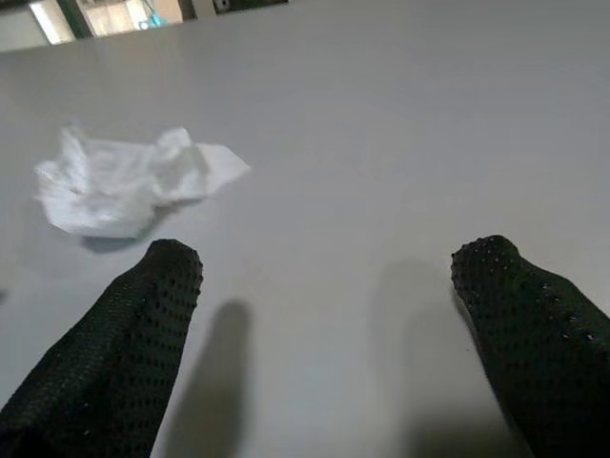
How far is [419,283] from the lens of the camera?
0.125m

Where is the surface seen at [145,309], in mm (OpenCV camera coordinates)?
(-28, 15, 68)

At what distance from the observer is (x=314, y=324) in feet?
0.397

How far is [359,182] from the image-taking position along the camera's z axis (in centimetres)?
17.2

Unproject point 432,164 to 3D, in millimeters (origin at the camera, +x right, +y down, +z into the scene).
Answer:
(57, -27, 173)

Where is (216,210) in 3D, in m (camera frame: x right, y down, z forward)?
(-0.041, -0.007, 0.178)

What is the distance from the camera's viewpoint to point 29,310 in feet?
0.489

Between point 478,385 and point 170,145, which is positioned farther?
point 170,145

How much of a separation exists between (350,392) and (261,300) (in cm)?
4.4

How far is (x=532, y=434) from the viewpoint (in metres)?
0.072

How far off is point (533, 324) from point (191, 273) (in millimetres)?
72

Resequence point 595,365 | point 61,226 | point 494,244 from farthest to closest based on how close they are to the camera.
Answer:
1. point 61,226
2. point 494,244
3. point 595,365

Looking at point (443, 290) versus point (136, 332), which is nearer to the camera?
point (136, 332)

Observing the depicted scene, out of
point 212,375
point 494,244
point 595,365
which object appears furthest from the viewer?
point 212,375

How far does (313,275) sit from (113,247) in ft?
0.307

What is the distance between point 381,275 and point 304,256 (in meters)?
0.030

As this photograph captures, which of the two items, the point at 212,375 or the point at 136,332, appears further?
the point at 212,375

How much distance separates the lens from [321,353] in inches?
4.46

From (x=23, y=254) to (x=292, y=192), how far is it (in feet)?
0.411

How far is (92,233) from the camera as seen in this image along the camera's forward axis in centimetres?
14.9

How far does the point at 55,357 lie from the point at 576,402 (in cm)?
8.1

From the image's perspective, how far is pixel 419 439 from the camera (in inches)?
3.62

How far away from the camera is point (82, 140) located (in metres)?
0.163
